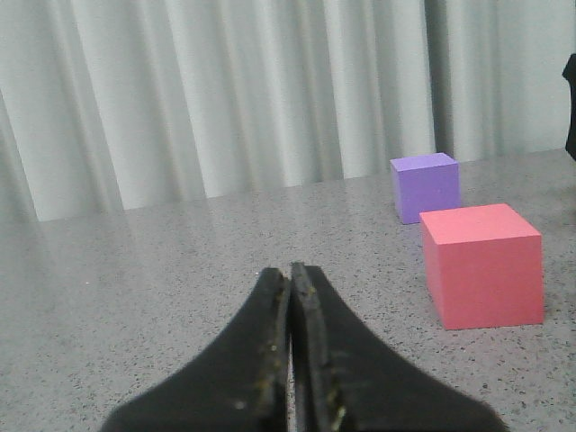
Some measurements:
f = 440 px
Please compare point column 326, row 21 and point column 256, row 226 and say which is nearer to the camera.
(A) point column 326, row 21
(B) point column 256, row 226
=> B
Give me the depth of point column 370, row 164.
(A) 277.3 centimeters
(B) 176.1 centimeters
(C) 71.0 centimeters
(D) 111.8 centimeters
=> C
Tell me: point column 69, row 337 or point column 470, row 253, which is nearer the camera?
(A) point column 69, row 337
(B) point column 470, row 253
=> B
